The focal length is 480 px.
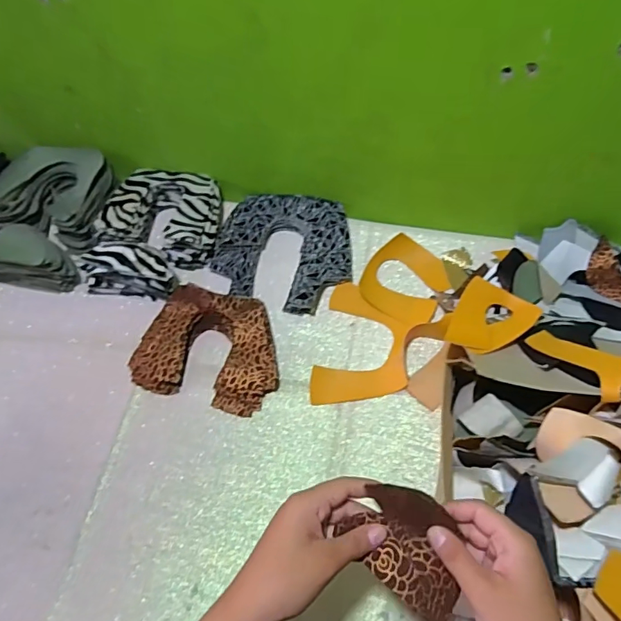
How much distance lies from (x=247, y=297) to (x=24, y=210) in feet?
1.19

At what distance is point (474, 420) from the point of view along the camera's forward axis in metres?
0.50

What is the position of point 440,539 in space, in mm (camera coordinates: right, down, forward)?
(96, 167, 347)

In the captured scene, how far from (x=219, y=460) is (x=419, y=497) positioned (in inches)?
11.71

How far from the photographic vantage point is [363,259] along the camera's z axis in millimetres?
718

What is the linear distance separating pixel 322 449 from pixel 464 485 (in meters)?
0.17

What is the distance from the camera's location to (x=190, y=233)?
2.275 ft

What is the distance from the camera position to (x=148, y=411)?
0.62m

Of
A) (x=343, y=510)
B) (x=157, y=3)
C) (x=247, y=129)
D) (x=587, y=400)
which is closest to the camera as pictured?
(x=343, y=510)

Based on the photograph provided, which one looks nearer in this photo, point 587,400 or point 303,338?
point 587,400

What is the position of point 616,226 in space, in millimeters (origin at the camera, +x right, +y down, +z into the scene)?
(429, -117, 637)

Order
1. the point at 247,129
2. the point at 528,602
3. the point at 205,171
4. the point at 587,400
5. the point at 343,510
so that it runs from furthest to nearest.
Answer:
1. the point at 205,171
2. the point at 247,129
3. the point at 587,400
4. the point at 343,510
5. the point at 528,602

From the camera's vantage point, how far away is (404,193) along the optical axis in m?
0.70

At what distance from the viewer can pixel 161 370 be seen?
62.0cm

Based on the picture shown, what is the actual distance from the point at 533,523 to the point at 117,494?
446 mm

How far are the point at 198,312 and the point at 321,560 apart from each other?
1.304ft

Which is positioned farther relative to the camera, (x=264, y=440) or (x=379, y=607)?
(x=264, y=440)

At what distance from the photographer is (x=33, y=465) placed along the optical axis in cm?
60.3

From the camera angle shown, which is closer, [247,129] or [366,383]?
[366,383]

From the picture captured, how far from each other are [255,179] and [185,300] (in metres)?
0.23

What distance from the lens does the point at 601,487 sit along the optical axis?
412 mm

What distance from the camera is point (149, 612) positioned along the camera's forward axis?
0.51 metres

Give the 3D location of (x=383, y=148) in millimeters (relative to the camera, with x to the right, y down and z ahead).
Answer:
(102, -221, 651)
